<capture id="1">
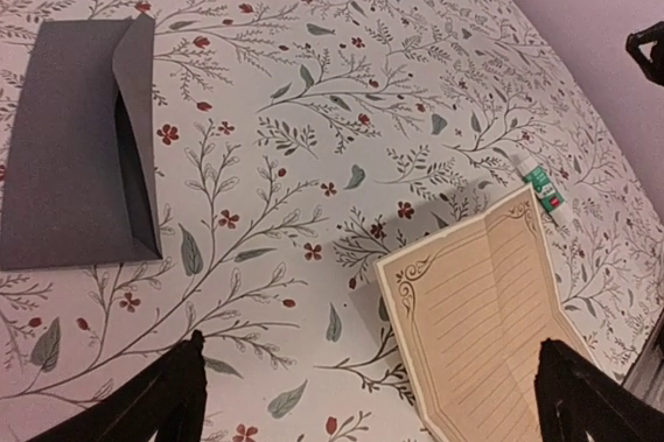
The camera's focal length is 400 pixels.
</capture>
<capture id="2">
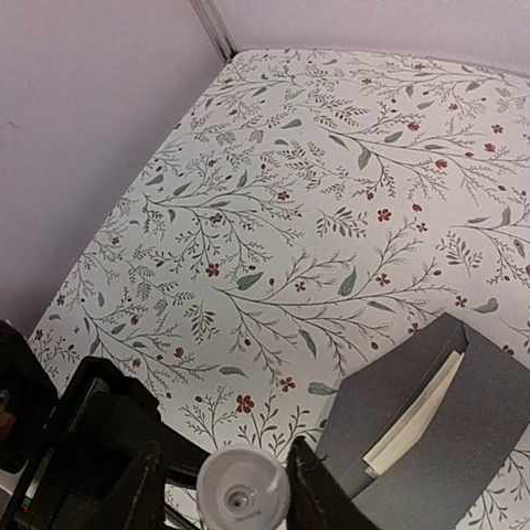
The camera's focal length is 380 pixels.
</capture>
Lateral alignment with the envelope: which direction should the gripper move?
right
